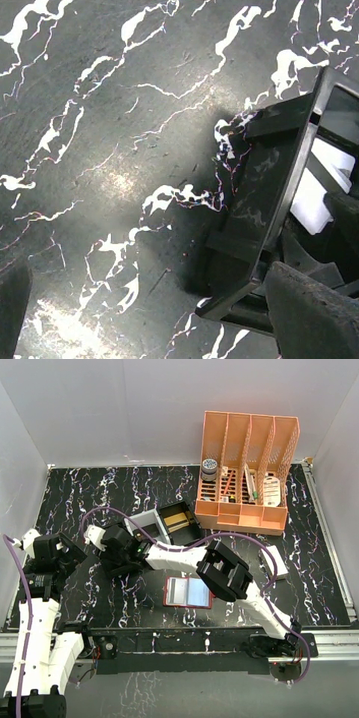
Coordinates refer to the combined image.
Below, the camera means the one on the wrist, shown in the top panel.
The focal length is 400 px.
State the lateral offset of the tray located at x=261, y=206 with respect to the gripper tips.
74 mm right

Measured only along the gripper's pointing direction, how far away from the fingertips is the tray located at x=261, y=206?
95 mm

